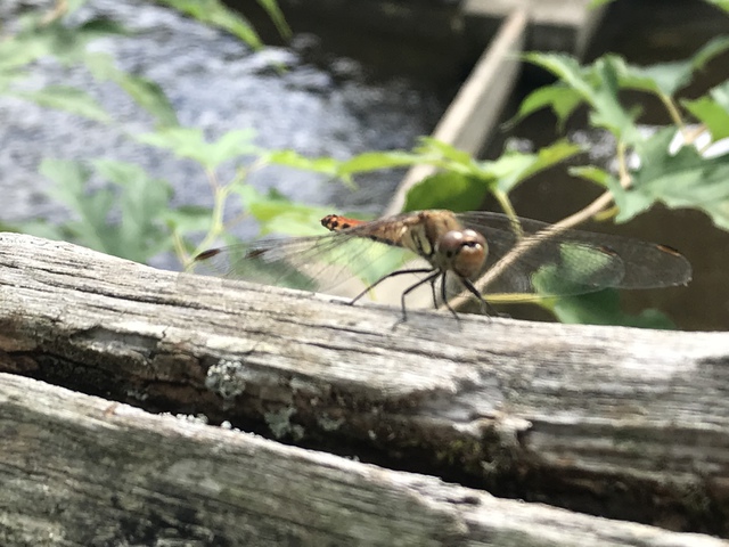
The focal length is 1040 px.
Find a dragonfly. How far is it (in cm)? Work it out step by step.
Location: (452, 258)
Edges: (199, 254), (688, 264)
Size in the image = sqrt((688 - 199)**2 + (264 - 254)**2) = 489 px
Actual size ~ 6.0 cm
Distance from the camera = focal length * actual size / size in the image = 1040 * 6.0 / 489 = 12.8 cm
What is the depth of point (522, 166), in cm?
15.9
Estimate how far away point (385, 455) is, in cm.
10.5
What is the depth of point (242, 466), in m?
0.10
